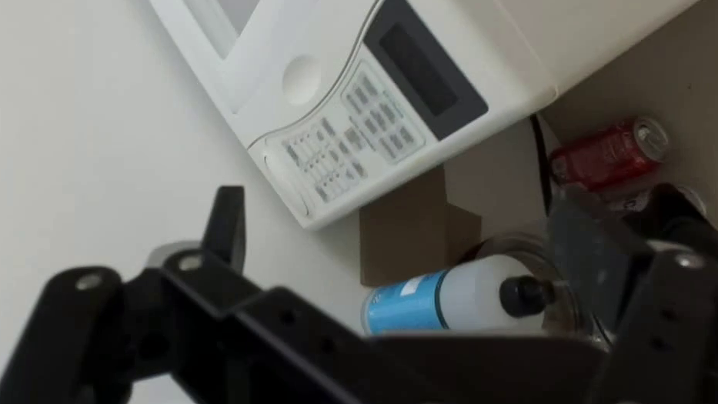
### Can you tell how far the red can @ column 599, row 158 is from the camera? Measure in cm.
62.6 centimeters

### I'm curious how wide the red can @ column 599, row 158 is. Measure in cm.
5.9 centimeters

